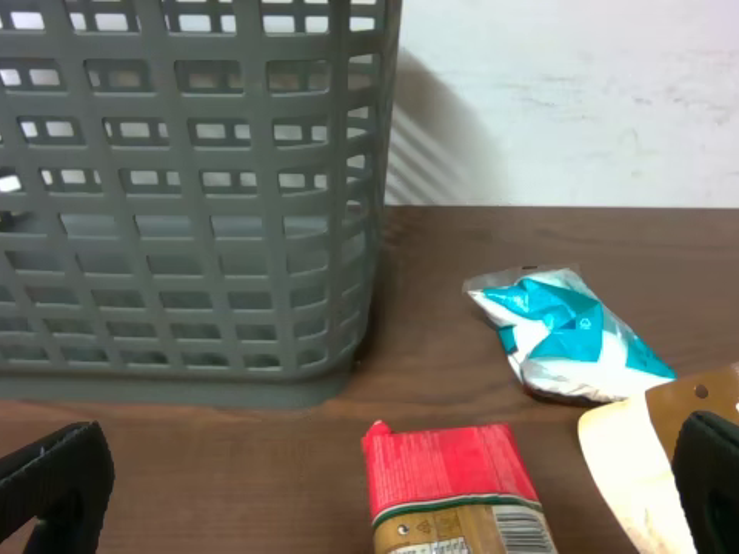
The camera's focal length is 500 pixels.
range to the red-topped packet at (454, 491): 24.1 cm
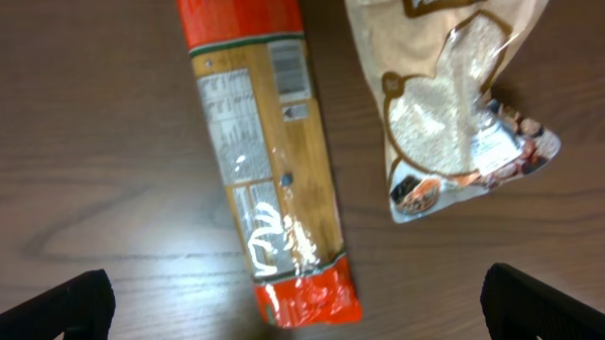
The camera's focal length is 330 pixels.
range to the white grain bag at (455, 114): 26.4 cm
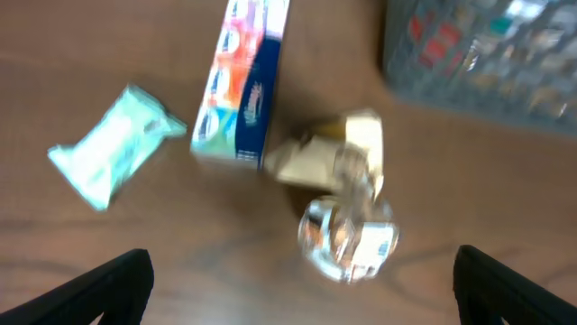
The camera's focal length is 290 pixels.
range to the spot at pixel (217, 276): 31.3 cm
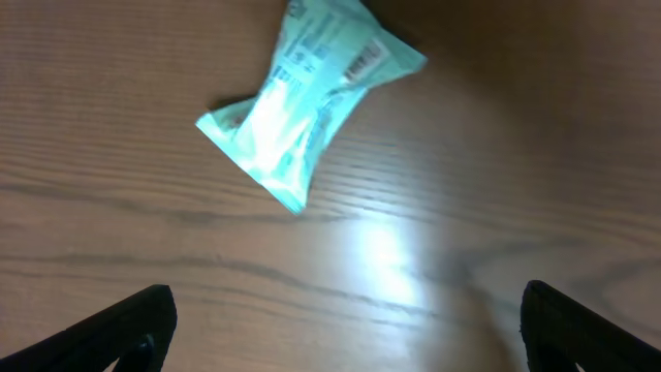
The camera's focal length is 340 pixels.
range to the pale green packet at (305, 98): 18.5 cm
